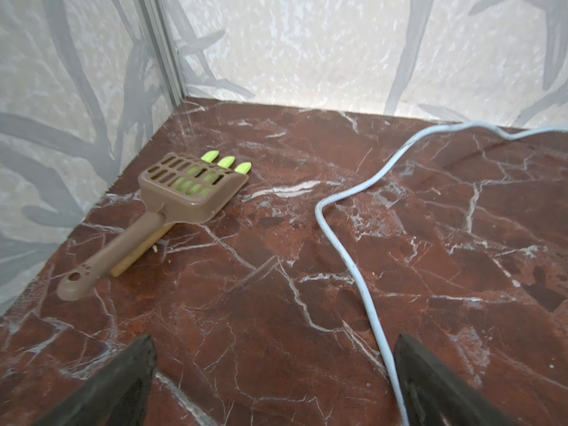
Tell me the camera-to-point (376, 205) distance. 0.281m
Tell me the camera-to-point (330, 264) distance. 0.233m
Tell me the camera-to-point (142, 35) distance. 0.361m
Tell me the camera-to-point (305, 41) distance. 0.373m
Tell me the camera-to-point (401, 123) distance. 0.385m
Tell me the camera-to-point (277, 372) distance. 0.178m
